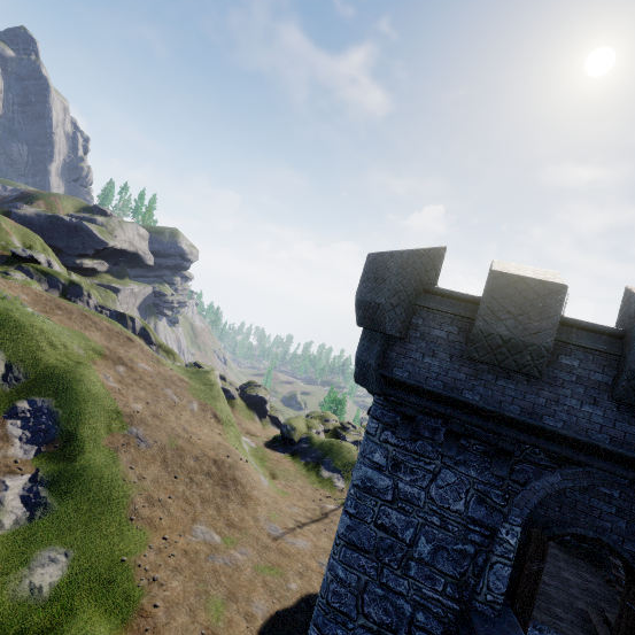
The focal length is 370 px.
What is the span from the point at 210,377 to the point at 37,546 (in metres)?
24.9

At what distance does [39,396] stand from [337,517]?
83.6 ft

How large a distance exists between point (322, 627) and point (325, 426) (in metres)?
48.0

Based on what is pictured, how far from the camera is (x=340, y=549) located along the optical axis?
341 inches

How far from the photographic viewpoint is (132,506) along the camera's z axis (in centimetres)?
2363

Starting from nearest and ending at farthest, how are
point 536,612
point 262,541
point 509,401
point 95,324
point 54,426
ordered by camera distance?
point 509,401, point 536,612, point 262,541, point 54,426, point 95,324

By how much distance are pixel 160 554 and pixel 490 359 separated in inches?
883

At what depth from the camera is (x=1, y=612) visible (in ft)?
55.9

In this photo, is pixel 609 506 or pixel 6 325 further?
pixel 6 325

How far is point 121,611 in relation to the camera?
1767 centimetres

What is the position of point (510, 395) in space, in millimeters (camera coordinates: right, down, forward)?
(3833, 1545, 7188)

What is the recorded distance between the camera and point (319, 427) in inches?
2089

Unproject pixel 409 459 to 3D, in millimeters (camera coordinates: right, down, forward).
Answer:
(2066, 3169, 8224)

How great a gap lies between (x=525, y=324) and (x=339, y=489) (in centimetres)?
3423

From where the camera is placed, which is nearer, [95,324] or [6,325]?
[6,325]

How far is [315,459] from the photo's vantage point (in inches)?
1661

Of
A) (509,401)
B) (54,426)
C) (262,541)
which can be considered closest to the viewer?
(509,401)

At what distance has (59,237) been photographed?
6718cm

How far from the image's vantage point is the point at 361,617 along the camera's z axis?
8.29m

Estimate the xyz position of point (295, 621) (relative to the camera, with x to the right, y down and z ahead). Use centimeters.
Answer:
(-105, 1542, 1922)

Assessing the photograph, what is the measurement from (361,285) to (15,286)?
47.8 m

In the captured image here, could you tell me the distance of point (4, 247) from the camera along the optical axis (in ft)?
174
